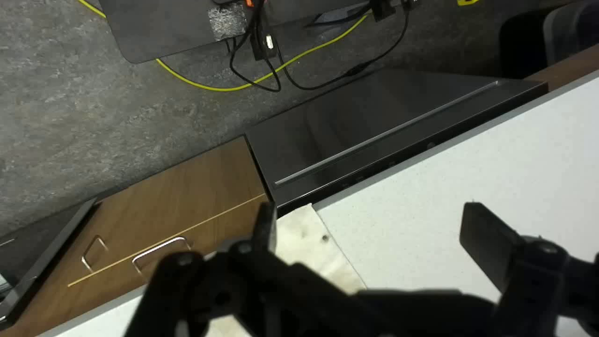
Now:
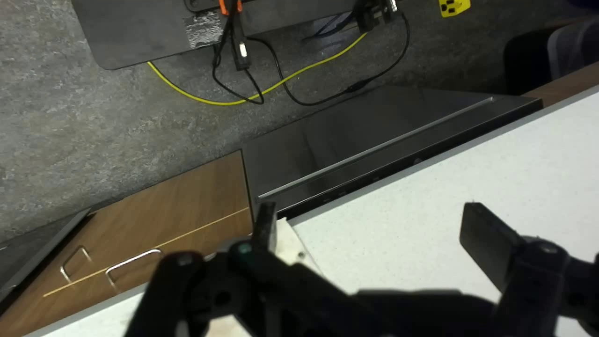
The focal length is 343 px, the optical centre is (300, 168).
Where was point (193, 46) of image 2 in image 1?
[217, 37]
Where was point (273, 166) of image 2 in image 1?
[283, 152]
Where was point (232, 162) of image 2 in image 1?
[238, 149]
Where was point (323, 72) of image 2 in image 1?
[323, 56]
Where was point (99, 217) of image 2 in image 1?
[107, 207]
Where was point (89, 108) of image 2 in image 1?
[88, 97]
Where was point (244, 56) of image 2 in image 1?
[271, 48]
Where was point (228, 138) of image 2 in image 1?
[230, 124]
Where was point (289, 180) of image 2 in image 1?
[304, 167]
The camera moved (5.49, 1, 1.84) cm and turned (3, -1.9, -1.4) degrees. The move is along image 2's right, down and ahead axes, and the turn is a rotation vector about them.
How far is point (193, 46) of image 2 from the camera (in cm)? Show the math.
Match in image 1: (217, 37)
Lens distortion: small
Without the rotation = (217, 37) rotated by (-3, 1.9, 1.4) degrees = (233, 56)
Disparity in x = 233 - 193 = 40 px
Pixels from centre = 233 - 300 = -67 px
Depth = (focal length * move right - pixels from centre * move ahead) / disparity = (343 * 5.49 - (-67) * 1.84) / 40 = (1883.07 - (-123.28)) / 40 = 2006.35 / 40 = 50.2 cm
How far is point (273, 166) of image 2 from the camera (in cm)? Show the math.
Match in image 1: (283, 152)
Lens distortion: small
Without the rotation = (283, 152) rotated by (-3, 1.9, 1.4) degrees = (295, 170)
Disparity in x = 295 - 273 = 22 px
Pixels from centre = 295 - 300 = -5 px
Depth = (focal length * move right - pixels from centre * move ahead) / disparity = (343 * 5.49 - (-5) * 1.84) / 22 = (1883.07 - (-9.2)) / 22 = 1892.27 / 22 = 86.0 cm
